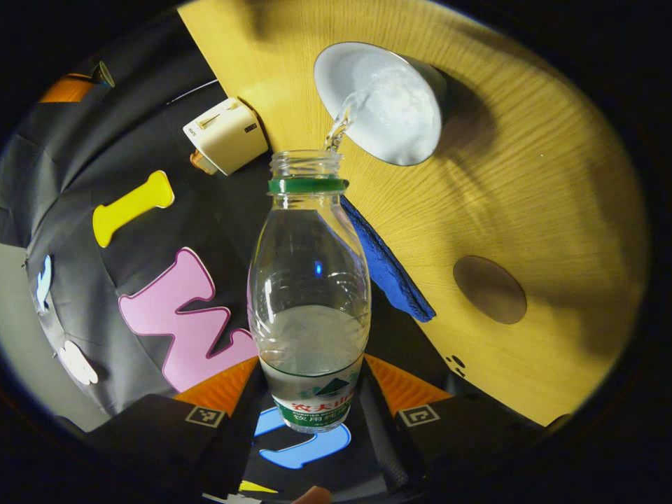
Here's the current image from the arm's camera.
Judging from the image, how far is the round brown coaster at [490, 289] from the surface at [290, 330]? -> Somewhere around 19.9cm.
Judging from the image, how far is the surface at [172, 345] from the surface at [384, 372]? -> Somewhere around 52.0cm.
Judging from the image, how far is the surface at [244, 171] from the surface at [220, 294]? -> Somewhere around 33.2cm.
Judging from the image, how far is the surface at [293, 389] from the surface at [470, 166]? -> Somewhere around 18.8cm.
